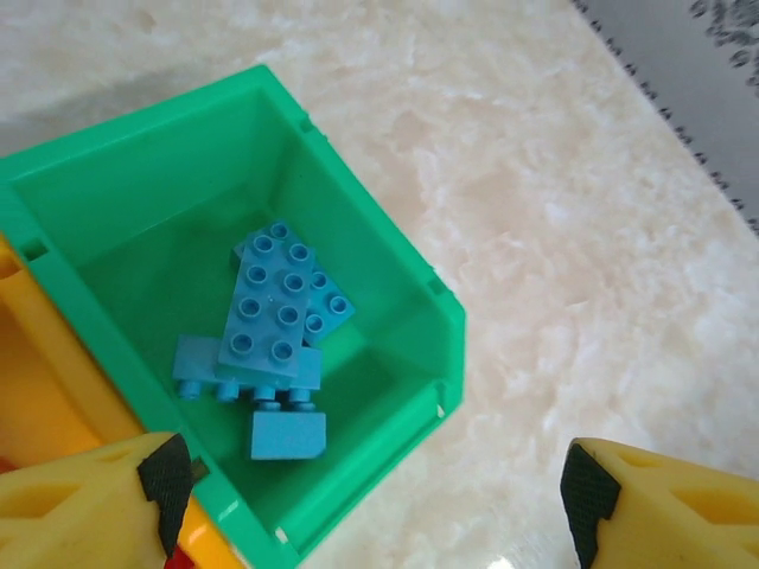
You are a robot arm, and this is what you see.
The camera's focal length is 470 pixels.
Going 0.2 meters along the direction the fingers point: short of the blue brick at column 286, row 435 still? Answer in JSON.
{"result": false}
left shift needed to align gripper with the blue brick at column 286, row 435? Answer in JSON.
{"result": true}
